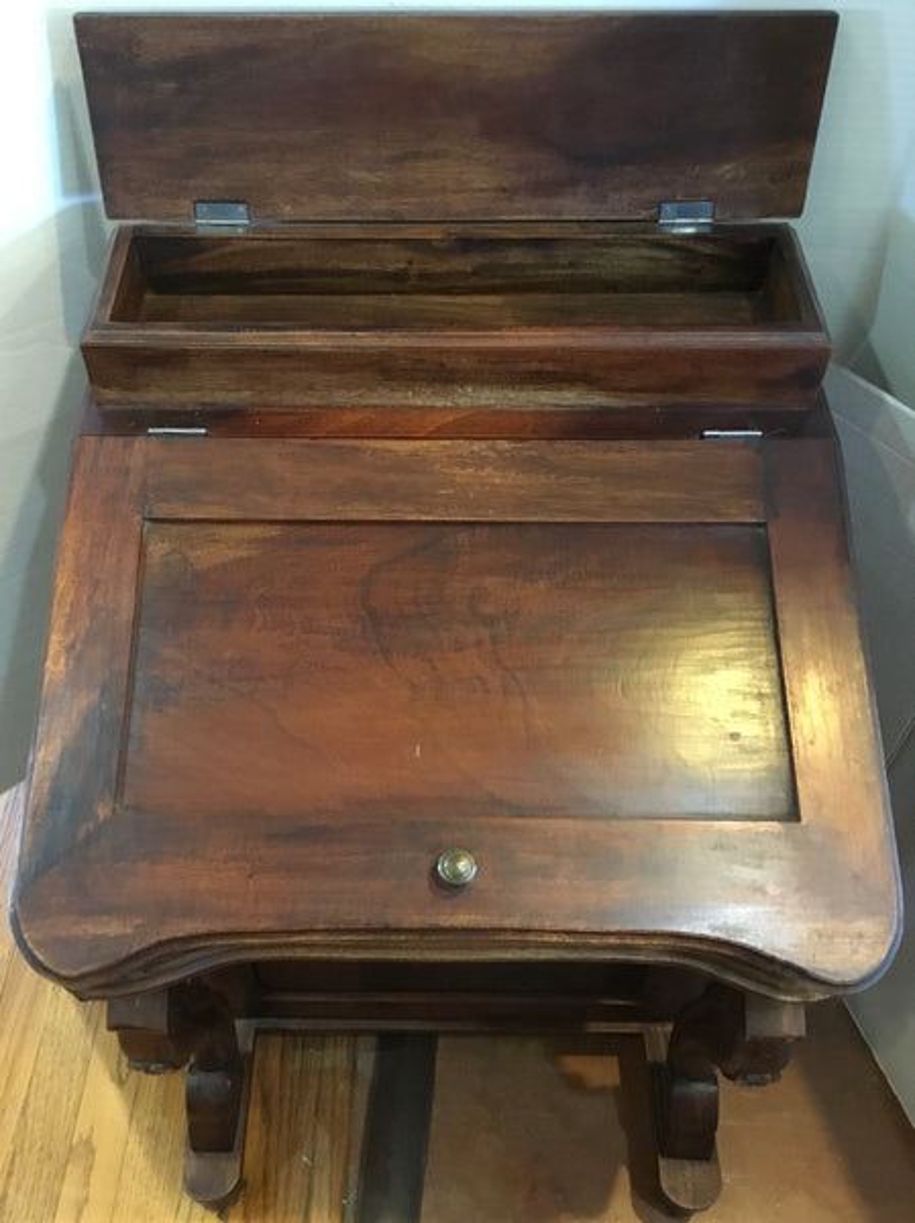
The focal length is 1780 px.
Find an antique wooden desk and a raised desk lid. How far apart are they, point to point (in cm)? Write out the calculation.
Antique wooden desk: at (453, 559), depth ~ 119.8 cm
Raised desk lid: at (455, 111), depth ~ 128.4 cm
Gap across the image ~ 32.6 cm
Depth gap = 128.4 - 119.8 = 8.6 cm
Total distance = sqrt(gap across the image**2 + depth gap**2) = sqrt(32.6**2 + 8.6**2) = 33.7 cm
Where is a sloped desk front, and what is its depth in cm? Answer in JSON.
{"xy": [455, 730], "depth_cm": 115.5}
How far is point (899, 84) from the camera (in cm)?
133.3
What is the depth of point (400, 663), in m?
1.170
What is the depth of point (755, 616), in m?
1.186
